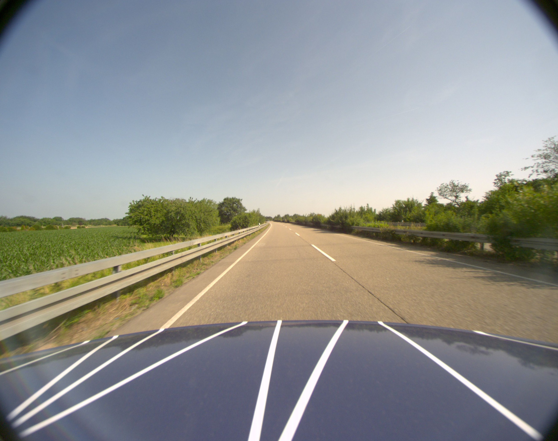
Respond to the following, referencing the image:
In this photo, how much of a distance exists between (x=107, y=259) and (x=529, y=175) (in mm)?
50339

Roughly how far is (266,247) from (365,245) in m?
5.87

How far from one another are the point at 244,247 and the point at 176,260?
7540mm

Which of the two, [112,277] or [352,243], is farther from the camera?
[352,243]

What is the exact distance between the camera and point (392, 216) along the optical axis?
36.6 metres

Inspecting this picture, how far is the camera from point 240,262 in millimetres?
8081

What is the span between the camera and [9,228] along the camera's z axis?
79238 millimetres

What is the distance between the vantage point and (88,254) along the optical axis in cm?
1780

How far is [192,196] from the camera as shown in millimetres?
41119

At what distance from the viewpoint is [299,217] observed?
206 ft

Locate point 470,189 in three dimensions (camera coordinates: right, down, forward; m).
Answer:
(37.58, -6.47, 38.63)

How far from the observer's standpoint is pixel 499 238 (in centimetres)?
643

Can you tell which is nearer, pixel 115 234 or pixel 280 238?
pixel 280 238

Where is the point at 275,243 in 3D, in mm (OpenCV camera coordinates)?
(-335, 1524, 14227)

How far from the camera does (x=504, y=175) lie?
30.2 metres

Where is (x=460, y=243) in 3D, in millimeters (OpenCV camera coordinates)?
(7296, 824, 7934)

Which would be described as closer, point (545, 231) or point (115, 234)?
point (545, 231)

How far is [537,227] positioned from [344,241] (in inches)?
348

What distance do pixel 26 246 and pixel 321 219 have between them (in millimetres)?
37312

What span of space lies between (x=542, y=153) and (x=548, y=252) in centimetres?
3675

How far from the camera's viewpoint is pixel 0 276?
38.5 ft

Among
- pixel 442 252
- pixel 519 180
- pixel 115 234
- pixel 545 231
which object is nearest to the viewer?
pixel 545 231

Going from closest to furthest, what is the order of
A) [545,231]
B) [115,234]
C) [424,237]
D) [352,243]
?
[545,231], [424,237], [352,243], [115,234]
